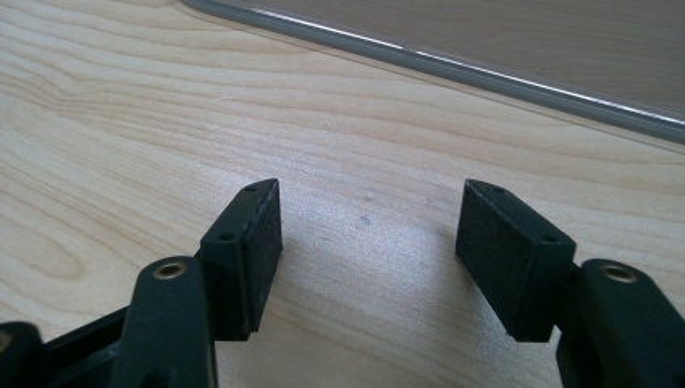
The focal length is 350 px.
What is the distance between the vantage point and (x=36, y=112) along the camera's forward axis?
136 millimetres

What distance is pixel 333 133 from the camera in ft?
0.423

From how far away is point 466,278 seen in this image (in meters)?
0.102

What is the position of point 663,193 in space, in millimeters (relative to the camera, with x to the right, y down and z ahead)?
(106, 0, 115)

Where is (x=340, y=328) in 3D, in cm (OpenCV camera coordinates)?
(0.0, 3.7, 9.6)

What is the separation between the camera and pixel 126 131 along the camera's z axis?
131 mm

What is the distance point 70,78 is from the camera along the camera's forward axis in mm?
146

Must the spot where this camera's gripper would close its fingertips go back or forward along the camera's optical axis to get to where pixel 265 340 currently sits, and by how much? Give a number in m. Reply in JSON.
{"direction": "back", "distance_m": 0.018}

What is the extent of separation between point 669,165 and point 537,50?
6.5 cm

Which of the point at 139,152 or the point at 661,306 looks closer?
the point at 661,306

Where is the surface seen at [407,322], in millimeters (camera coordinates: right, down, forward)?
(18, 35, 96)

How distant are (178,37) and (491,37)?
139 mm

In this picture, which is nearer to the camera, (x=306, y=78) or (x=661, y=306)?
(x=661, y=306)

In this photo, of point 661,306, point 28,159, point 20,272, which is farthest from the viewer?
point 28,159

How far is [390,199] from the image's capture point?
11.5 centimetres

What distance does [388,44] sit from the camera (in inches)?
5.89

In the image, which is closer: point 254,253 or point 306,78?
point 254,253

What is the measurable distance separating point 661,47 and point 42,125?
0.826 feet

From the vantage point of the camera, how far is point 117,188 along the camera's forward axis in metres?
0.119

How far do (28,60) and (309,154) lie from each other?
0.135 m

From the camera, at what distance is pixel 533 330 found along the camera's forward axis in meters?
0.069

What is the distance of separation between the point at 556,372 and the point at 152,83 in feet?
0.559

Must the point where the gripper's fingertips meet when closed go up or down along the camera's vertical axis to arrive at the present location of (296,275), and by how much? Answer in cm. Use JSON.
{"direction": "down", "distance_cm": 1.7}

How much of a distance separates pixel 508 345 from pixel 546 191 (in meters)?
0.053

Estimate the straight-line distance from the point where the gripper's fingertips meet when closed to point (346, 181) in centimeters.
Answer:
1.4

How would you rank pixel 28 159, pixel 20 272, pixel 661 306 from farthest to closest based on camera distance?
pixel 28 159
pixel 20 272
pixel 661 306

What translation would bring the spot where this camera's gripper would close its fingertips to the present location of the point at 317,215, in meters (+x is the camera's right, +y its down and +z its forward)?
(-0.017, 0.001, 0.000)
